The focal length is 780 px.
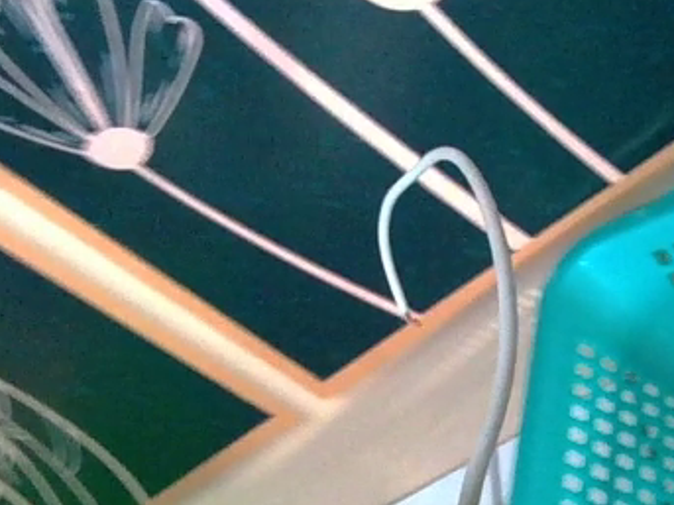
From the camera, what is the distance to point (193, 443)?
48.6 cm

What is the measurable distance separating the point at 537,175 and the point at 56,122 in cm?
21.3

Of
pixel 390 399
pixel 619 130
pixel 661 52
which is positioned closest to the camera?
pixel 661 52

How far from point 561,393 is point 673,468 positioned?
65 mm

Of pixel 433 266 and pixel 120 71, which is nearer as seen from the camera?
pixel 120 71

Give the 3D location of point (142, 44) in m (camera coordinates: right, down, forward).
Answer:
(-0.077, -0.083, 0.328)

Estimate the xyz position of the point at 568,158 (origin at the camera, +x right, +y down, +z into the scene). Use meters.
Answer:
(0.104, -0.043, 0.342)

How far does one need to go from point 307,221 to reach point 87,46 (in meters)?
0.118

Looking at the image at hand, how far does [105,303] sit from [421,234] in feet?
0.556

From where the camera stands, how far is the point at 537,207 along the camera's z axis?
35.9cm

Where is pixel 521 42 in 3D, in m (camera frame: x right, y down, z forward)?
(0.075, -0.085, 0.312)

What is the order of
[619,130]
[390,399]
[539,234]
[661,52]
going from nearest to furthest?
[661,52] → [619,130] → [539,234] → [390,399]

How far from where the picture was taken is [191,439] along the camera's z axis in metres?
0.483

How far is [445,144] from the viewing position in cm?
34.3

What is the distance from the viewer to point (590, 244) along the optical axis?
1.117 ft

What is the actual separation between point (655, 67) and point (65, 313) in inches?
12.38

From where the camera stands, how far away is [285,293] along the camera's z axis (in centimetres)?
40.5

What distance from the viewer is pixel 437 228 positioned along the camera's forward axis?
37.2 cm

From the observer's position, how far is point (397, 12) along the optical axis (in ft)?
1.016

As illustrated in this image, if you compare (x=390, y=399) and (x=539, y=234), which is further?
(x=390, y=399)

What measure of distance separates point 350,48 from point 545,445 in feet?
0.581

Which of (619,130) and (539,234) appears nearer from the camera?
(619,130)

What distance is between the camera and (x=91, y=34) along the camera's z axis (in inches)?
12.91
